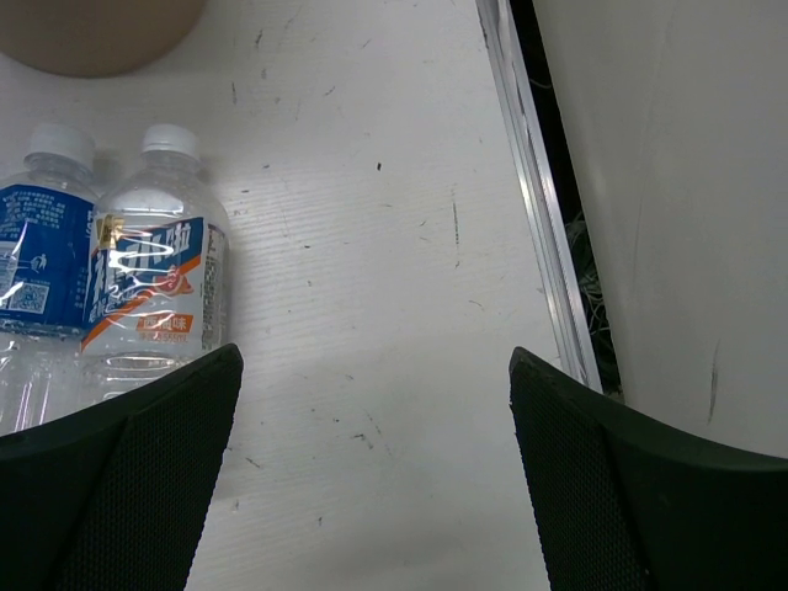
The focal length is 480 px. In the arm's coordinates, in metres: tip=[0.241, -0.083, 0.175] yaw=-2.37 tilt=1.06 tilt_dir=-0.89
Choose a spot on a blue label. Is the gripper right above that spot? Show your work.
Blue label: at (44, 222)
Where the gripper would land: (343, 369)
Offset right in the image ≈ -0.154 m
Offset up in the image ≈ 0.068 m
Image right, in the arm's axes = (cos(yaw), sin(yaw)) = (cos(-2.37), sin(-2.37)) = (-0.717, -0.697)
Image up, in the arm's axes = (-sin(yaw), cos(yaw)) = (0.697, -0.717)
Move = offset right × image right + offset up × image up = -0.154 × (-0.717, -0.697) + 0.068 × (0.697, -0.717) = (0.158, 0.059) m
Target = tip + move = (0.241, -0.083) + (0.158, 0.059) = (0.399, -0.024) m
Distance to move = √(0.158² + 0.059²) = 0.169 m
Lined up (within 0.02 m)? 0.169 ≥ 0.02, so no
